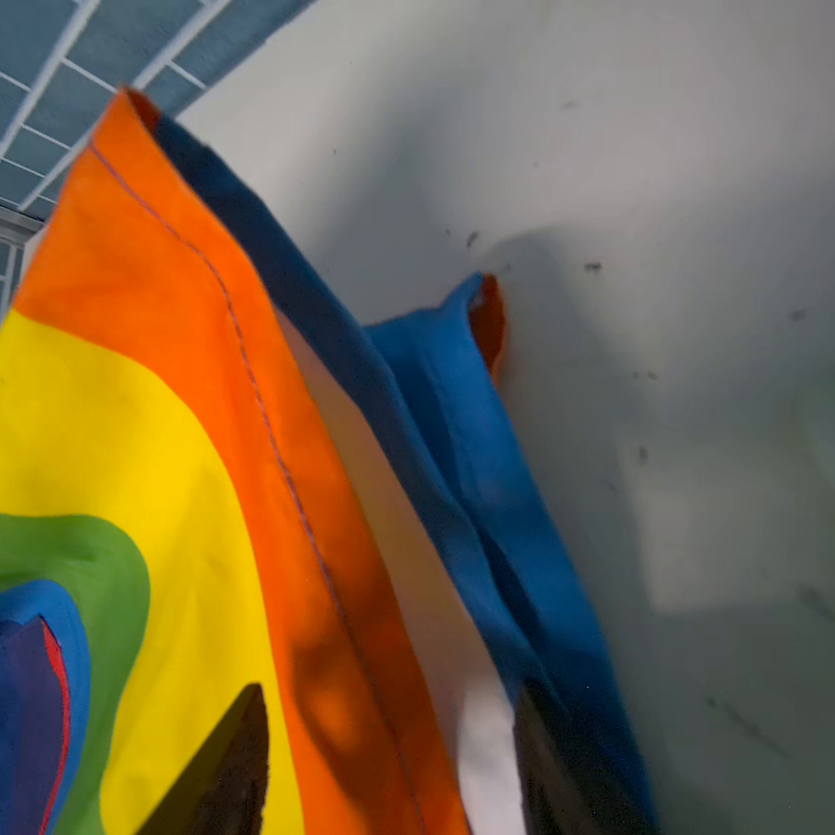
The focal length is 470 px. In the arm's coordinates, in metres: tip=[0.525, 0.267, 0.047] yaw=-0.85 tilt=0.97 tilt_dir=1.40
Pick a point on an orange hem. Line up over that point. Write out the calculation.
Orange hem: at (210, 362)
Where the gripper would land: (375, 702)
Error right in the image ≈ -0.017 m
Error up in the image ≈ 0.063 m
Image right, in the arm's axes = (cos(yaw), sin(yaw)) = (cos(-0.85), sin(-0.85)) = (0.660, -0.751)
Image up, in the arm's axes = (-sin(yaw), cos(yaw)) = (0.751, 0.660)
Move = error right × image right + error up × image up = -0.017 × (0.660, -0.751) + 0.063 × (0.751, 0.660) = (0.036, 0.054) m
Target = tip + move = (0.525, 0.267) + (0.036, 0.054) = (0.561, 0.321) m
Distance to move = √(0.036² + 0.054²) = 0.065 m
Lined up already (within 0.02 m)? 0.065 ≥ 0.02, so no
